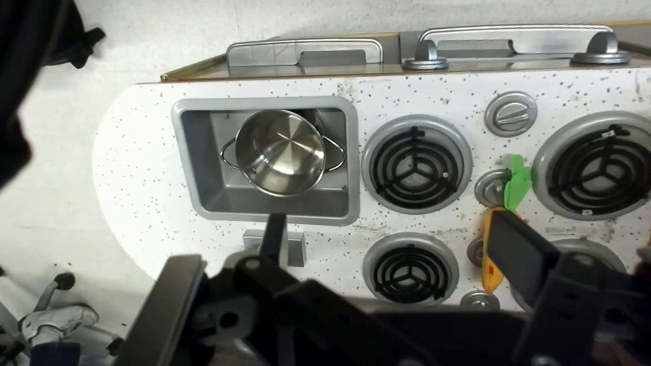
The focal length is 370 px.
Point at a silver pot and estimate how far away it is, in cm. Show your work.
Position in the image: (280, 153)
Edges: (235, 153), (325, 153)
Apparent size = 325 − 235 = 90 px
Physical size ≈ 13.0 cm
Depth = focal length × physical size ÷ apparent size = 370 × 13.0 ÷ 90 = 53.4 cm
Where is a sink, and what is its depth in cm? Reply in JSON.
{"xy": [238, 205], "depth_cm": 57.0}
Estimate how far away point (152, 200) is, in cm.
58.5
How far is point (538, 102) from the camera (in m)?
0.416
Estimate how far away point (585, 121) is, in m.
0.408
